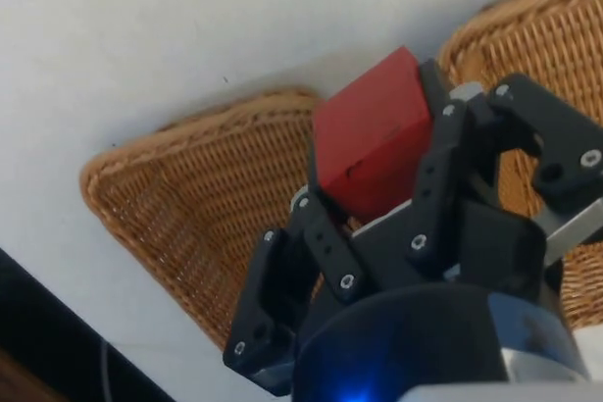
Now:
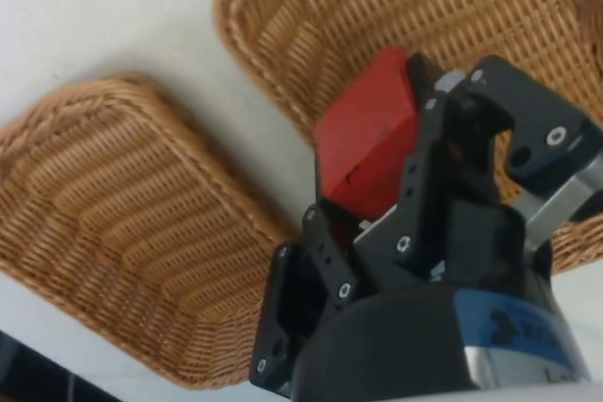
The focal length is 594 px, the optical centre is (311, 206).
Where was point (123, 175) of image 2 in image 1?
[255, 174]
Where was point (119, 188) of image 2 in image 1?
[245, 186]
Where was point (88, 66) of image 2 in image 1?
[261, 75]
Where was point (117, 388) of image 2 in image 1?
[155, 369]
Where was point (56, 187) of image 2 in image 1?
[187, 177]
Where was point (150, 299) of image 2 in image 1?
[236, 290]
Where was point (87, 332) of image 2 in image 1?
[150, 313]
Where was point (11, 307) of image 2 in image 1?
[84, 281]
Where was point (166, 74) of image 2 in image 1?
[329, 92]
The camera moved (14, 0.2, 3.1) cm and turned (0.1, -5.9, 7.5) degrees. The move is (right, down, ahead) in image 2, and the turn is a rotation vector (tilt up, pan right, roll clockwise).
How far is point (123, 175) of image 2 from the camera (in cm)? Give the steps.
In image 1: (255, 174)
Lens distortion: small
With the camera's turn undone = (255, 174) rotated by (-0.1, 5.9, -7.5) degrees = (313, 179)
Parallax in x = 313 - 123 = 190 px
Pixels from centre = 313 - 311 = 2 px
Depth = (focal length · move right - pixels from centre · move ahead) / parallax = (594 · 14 - 2 · 3.1) / 190 = (8316 - 6.2) / 190 = 8309.8 / 190 = 43.7 cm
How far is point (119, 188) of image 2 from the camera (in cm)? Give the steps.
In image 1: (245, 186)
Lens distortion: small
With the camera's turn undone = (245, 186) rotated by (-0.1, 5.9, -7.5) degrees = (304, 192)
Parallax in x = 304 - 119 = 185 px
Pixels from centre = 304 - 311 = -7 px
Depth = (focal length · move right - pixels from centre · move ahead) / parallax = (594 · 14 - (-7) · 3.1) / 185 = (8316 - (-21.7)) / 185 = 8337.7 / 185 = 45.1 cm
